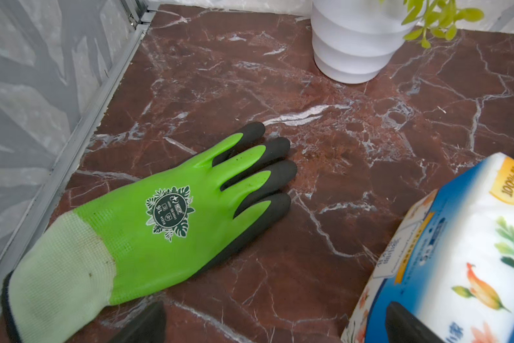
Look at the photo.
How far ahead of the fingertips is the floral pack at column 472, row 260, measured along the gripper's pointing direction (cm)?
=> Approximately 1.6 cm
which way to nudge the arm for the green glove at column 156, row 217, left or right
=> Left
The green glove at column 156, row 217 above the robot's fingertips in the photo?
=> Yes
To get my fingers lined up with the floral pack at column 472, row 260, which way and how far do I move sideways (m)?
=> Right by 0.092 m
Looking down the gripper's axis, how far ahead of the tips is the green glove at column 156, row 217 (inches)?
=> Approximately 3.6 in
